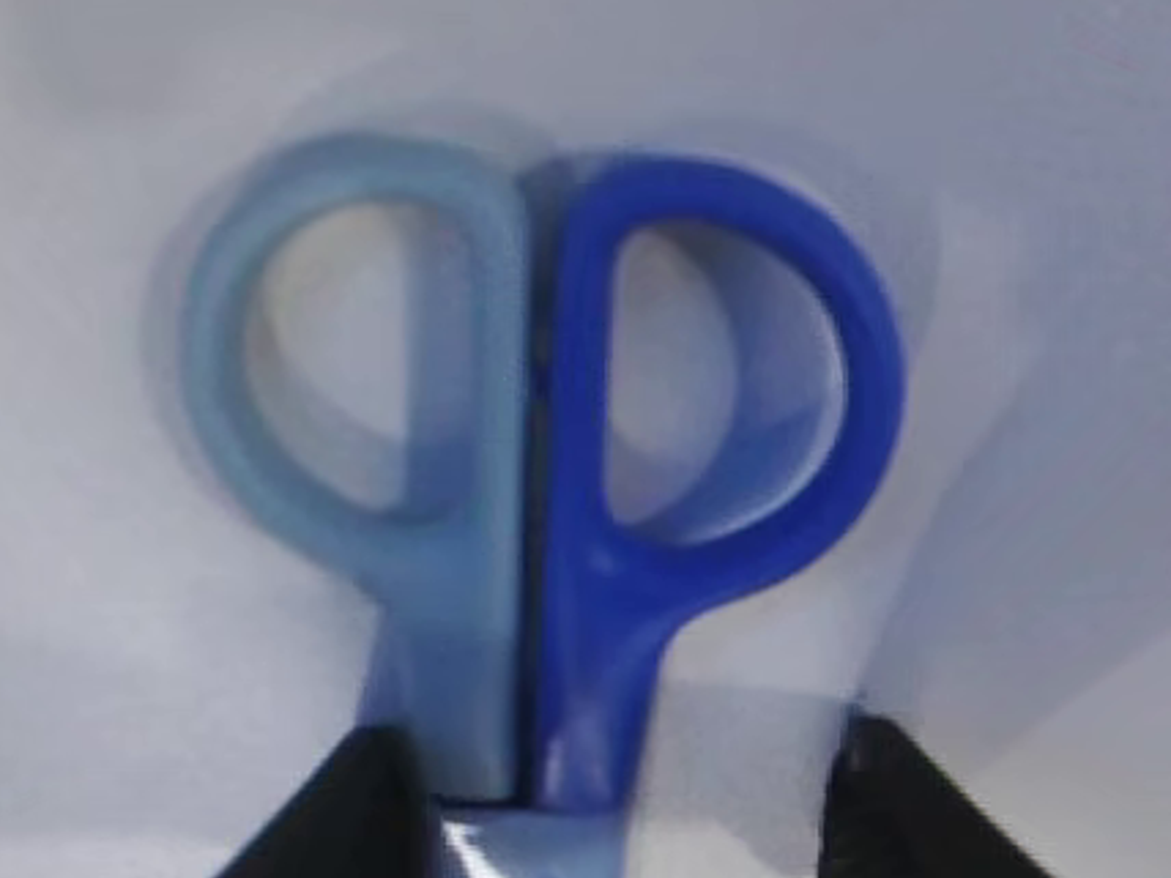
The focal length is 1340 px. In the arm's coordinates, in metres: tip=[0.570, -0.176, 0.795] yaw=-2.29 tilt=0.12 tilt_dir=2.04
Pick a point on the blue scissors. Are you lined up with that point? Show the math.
Blue scissors: pixel (523, 696)
Going straight down, the gripper lands at: (610, 760)
Offset right in the picture ≈ -0.007 m
Offset up in the picture ≈ 0.013 m
Picture right, in the arm's axes = (cos(yaw), sin(yaw)) = (cos(-2.29), sin(-2.29)) = (-0.659, -0.752)
Picture up, in the arm's axes = (-sin(yaw), cos(yaw)) = (0.752, -0.659)
Move = offset right × picture right + offset up × picture up = -0.007 × (-0.659, -0.752) + 0.013 × (0.752, -0.659) = (0.014, -0.003) m
Goal = tip + move = (0.570, -0.176) + (0.014, -0.003) = (0.584, -0.179) m
Distance to move = √(0.014² + (-0.003)²) = 0.014 m
Lined up (within 0.02 m)? 0.014 < 0.02, so yes
